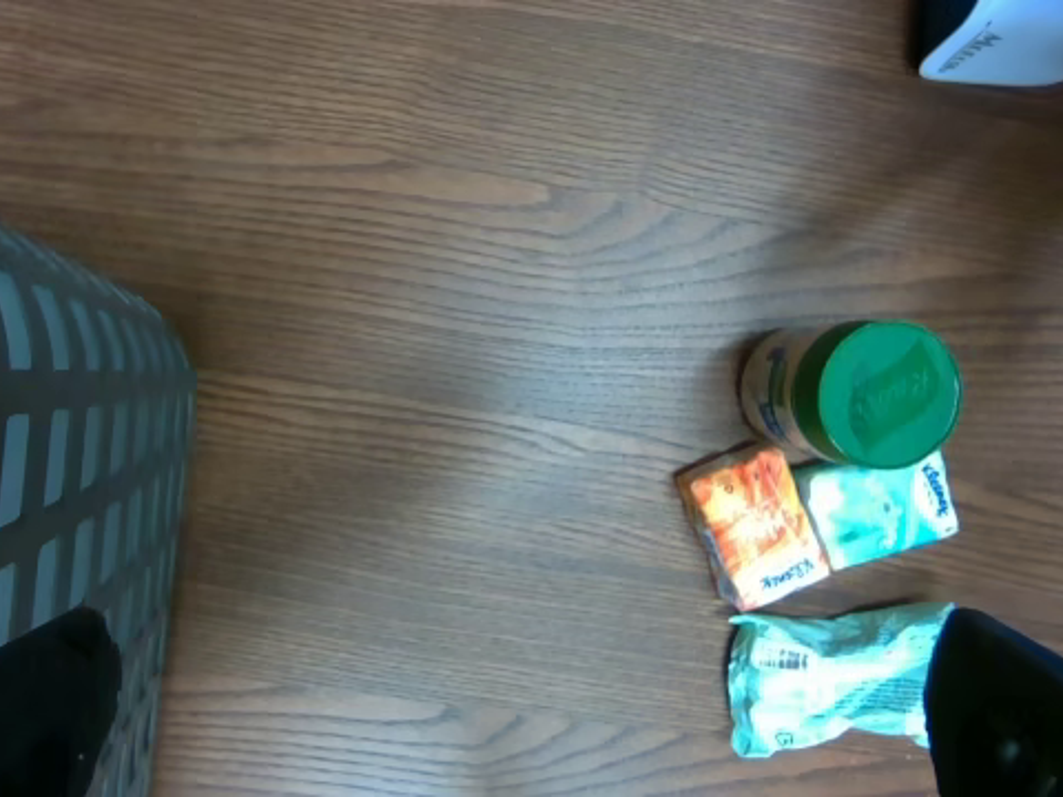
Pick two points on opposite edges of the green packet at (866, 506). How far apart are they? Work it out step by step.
Physical span ~ 7.4 cm
Endpoints: (812, 520), (948, 486)
Span in pixels = sqrt((948 - 812)**2 + (520 - 486)**2) = 140 px
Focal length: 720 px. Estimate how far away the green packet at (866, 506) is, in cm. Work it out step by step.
Depth = focal length * physical span / span in pixels = 720 * 7.4 / 140 = 38.1 cm
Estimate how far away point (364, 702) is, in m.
0.390
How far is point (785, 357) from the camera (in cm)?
34.5
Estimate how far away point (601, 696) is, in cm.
39.7
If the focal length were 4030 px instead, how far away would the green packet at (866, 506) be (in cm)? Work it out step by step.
Depth = focal length * physical span / span in pixels = 4030 * 7.4 / 140 = 213.0 cm
